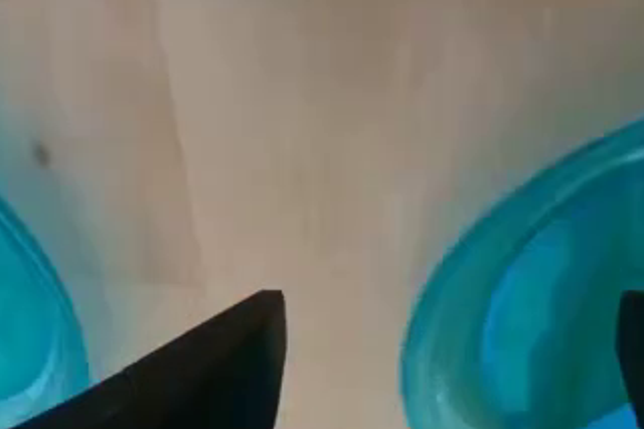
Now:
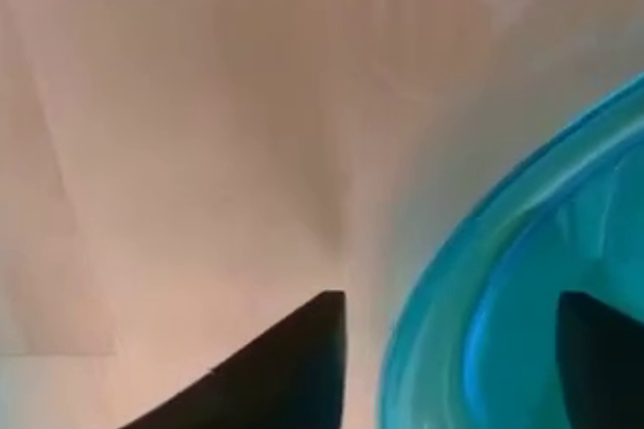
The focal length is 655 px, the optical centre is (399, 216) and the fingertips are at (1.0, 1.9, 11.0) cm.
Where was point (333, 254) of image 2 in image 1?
[381, 228]
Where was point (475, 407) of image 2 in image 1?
[490, 368]
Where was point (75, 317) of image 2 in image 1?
[181, 257]
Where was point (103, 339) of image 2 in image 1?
[196, 276]
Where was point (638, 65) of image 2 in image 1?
[641, 105]
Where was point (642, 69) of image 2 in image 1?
out of view
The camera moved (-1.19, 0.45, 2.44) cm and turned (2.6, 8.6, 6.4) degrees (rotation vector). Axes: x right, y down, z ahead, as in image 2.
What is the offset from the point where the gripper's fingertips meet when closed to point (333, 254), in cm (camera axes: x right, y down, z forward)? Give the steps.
Same point in image 1: (381, 228)
Lens distortion: small
Without the rotation = (381, 228) rotated by (-2.6, -8.6, -6.4) degrees = (285, 266)
Parallax in x = 285 - 333 = -48 px
Pixels from centre = 285 - 399 = -114 px
Depth = (focal length · move right - pixels from centre · move ahead) / parallax = (655 · (-1.19) - (-114) · 2.44) / (-48) = (-779.45 - (-278.16)) / (-48) = -501.29 / (-48) = 10.4 cm
Right of the camera = (x - centre x) · depth / focal length = (333 - 399) · 10.4 / 655 = -1.0 cm
Down from the camera = (y - centre y) · depth / focal length = (254 - 216) · 10.4 / 655 = 0.6 cm
From the fingertips = (right, down, depth) - fingertips = (-1.0, 0.6, 10.4) - (1.0, 1.9, 11.0) = (-2.0, -1.3, -0.6) cm
Between the fingers? maybe
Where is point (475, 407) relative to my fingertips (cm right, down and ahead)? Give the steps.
Same point in image 1: (490, 368)
Lens distortion: small
Without the rotation = (490, 368) rotated by (-2.6, -8.6, -6.4) degrees = (410, 392)
Parallax in x = 410 - 475 = -65 px
Pixels from centre = 410 - 399 = 11 px
Depth = (focal length · move right - pixels from centre · move ahead) / parallax = (655 · (-1.19) - 11 · 2.44) / (-65) = (-779.45 - 26.84) / (-65) = -806.29 / (-65) = 12.4 cm
Right of the camera = (x - centre x) · depth / focal length = (475 - 399) · 12.4 / 655 = 1.4 cm
Down from the camera = (y - centre y) · depth / focal length = (407 - 216) · 12.4 / 655 = 3.6 cm
From the fingertips = (right, down, depth) - fingertips = (1.4, 3.6, 12.4) - (1.0, 1.9, 11.0) = (0.4, 1.7, 1.4) cm
Between the fingers? no
